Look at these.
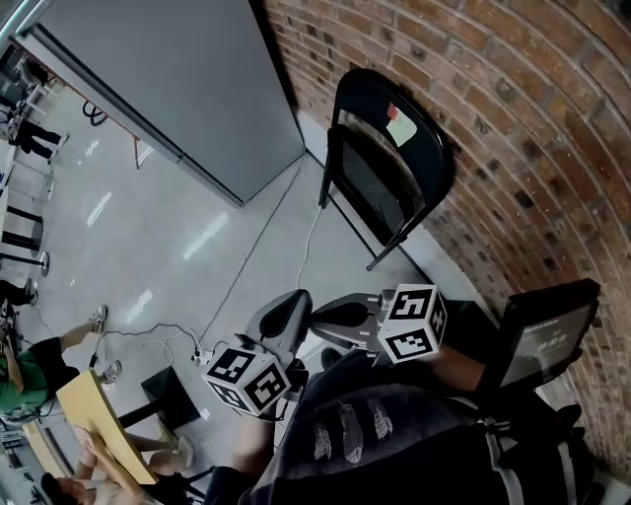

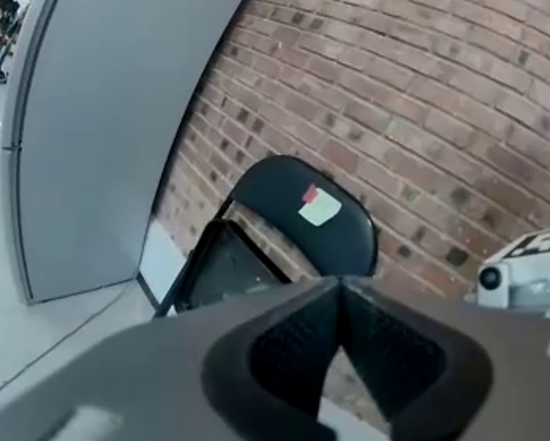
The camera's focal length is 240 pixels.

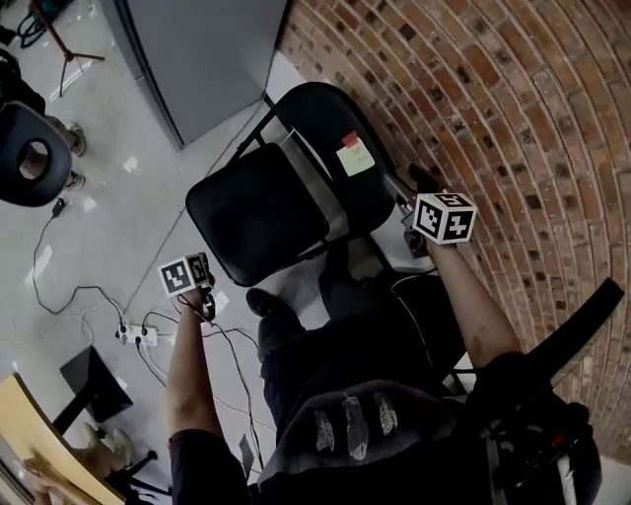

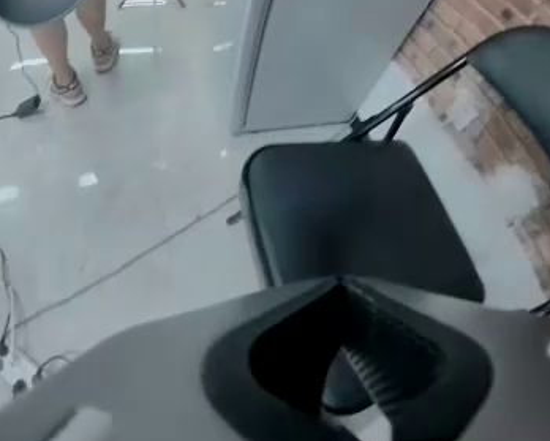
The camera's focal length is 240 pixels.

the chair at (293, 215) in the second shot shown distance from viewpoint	586 mm
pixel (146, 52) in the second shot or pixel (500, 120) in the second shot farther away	pixel (146, 52) in the second shot
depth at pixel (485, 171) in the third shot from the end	359 mm
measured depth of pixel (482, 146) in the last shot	505 mm
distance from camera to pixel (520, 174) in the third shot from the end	316 mm
